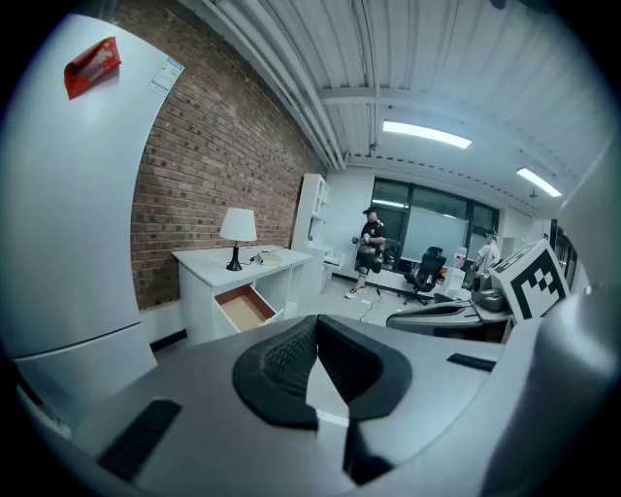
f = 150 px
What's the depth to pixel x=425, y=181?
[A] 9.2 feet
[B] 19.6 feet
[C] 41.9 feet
A
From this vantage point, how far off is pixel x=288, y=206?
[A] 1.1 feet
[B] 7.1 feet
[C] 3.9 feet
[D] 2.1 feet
B
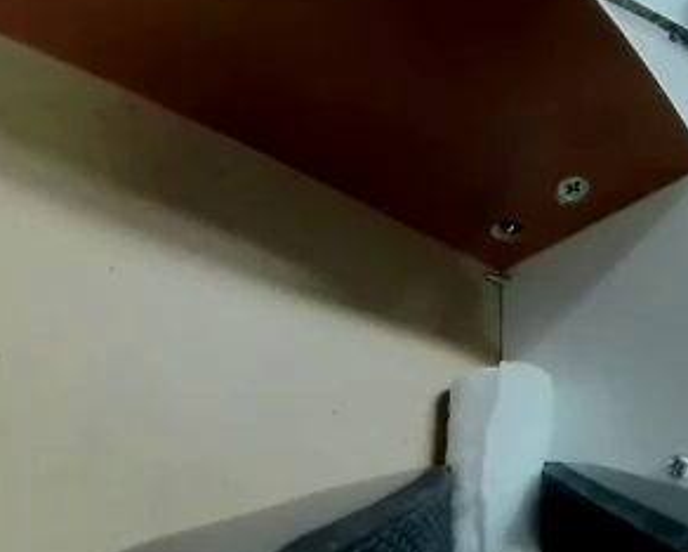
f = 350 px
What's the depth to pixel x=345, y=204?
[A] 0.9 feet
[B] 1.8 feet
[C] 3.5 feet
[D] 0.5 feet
D
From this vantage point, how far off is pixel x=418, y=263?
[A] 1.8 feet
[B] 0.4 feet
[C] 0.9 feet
B
